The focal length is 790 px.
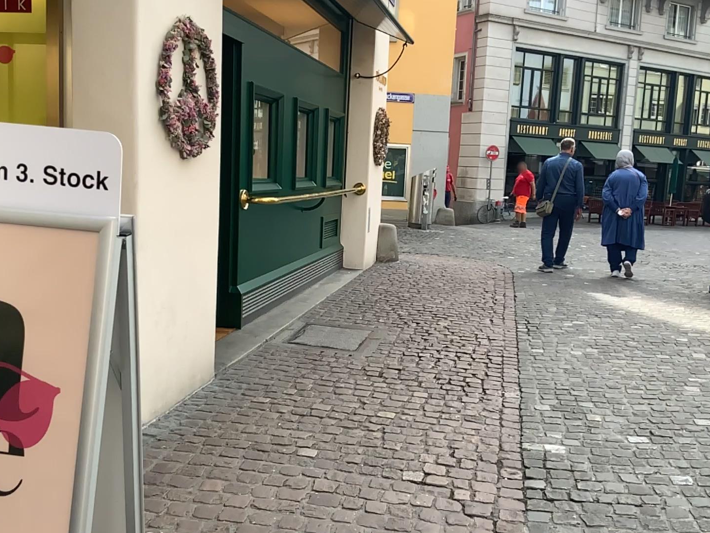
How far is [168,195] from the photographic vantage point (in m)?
3.76

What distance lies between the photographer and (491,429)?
4.01 metres

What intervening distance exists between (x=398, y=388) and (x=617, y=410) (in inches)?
48.6

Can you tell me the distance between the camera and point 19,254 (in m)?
1.71

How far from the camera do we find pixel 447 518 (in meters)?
3.00

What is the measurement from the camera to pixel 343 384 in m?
4.66

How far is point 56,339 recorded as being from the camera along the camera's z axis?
170cm

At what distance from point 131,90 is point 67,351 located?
78.1 inches

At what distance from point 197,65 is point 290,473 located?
201cm

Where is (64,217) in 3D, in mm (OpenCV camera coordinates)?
(-625, -105, 1721)

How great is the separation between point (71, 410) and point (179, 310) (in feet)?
7.48

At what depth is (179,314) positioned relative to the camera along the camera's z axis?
395 centimetres

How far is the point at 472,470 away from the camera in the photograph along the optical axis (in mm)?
3474

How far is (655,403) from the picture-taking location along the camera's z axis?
445cm

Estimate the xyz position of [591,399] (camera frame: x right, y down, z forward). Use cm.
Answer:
(136, 77, 452)

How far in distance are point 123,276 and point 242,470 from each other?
5.81ft

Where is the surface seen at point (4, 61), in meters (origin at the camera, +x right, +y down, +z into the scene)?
(-1.66, -0.97, 3.79)
